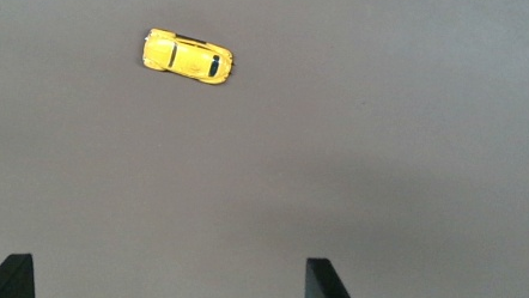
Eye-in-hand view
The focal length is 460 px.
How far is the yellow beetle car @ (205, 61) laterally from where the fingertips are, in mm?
My estimate is 16 mm right.
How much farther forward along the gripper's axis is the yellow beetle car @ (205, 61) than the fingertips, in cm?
Approx. 38.4 cm.
